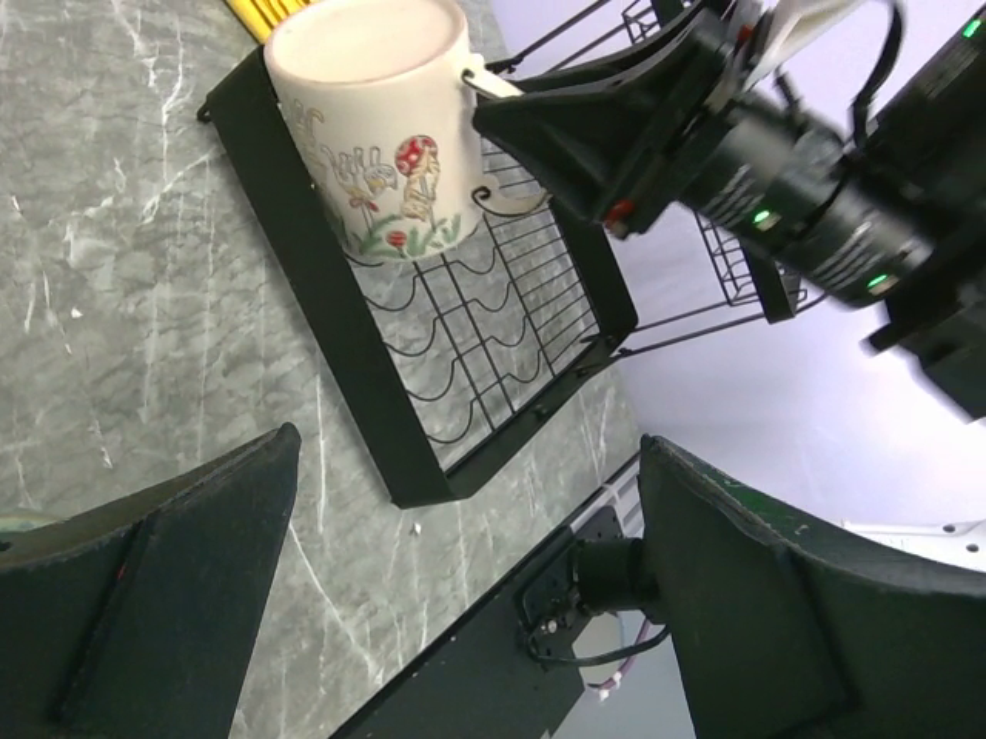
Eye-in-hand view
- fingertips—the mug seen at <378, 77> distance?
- I'd put it at 20.6 cm.
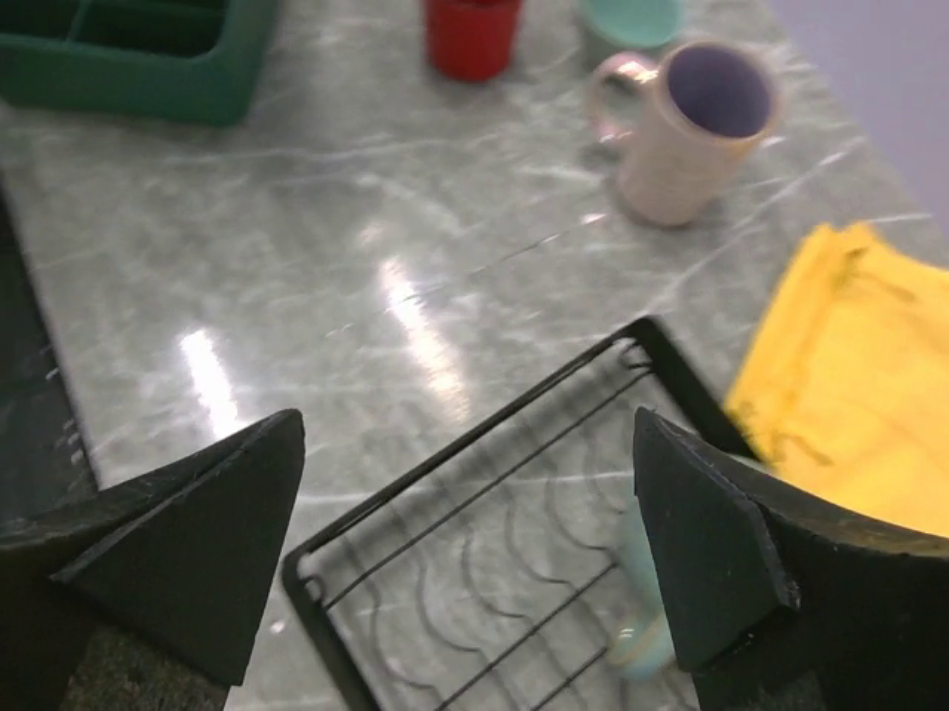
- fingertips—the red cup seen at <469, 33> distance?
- I'd put it at 41.9 cm.
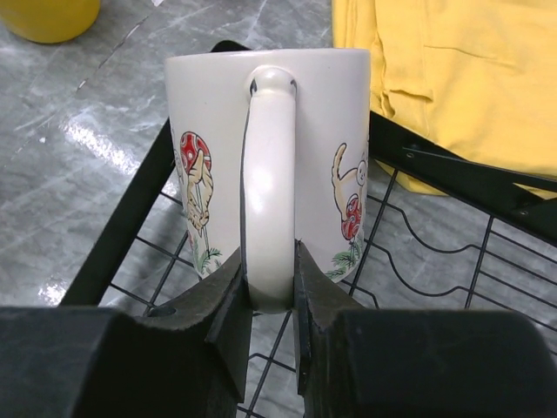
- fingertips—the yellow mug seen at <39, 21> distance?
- I'd put it at 26.7 cm.
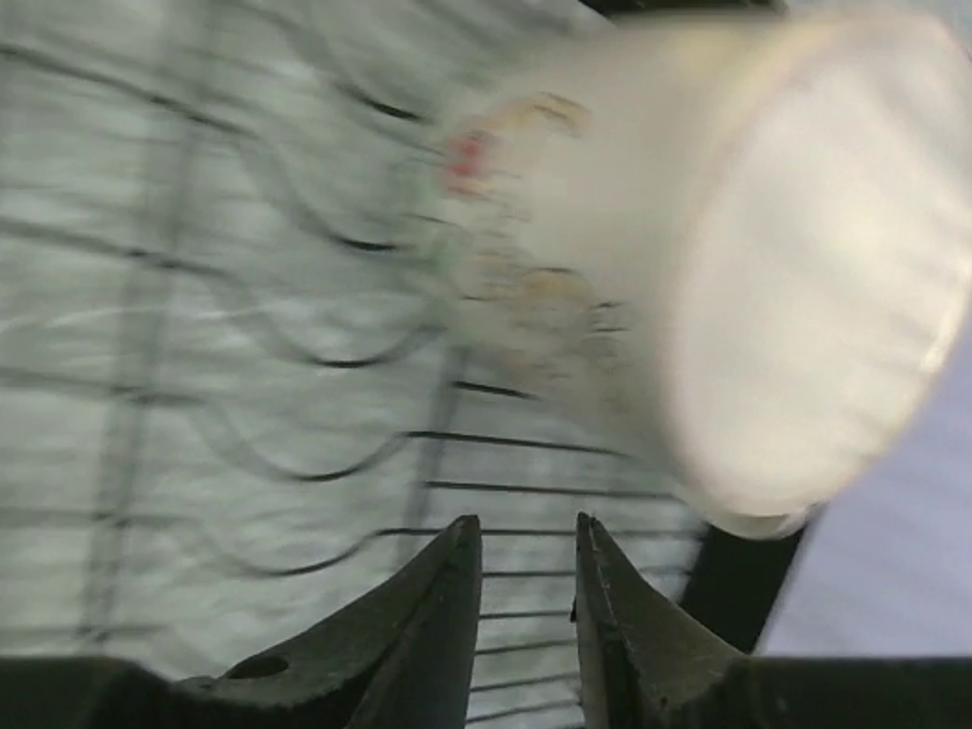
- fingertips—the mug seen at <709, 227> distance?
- I'd put it at 6.9 cm.
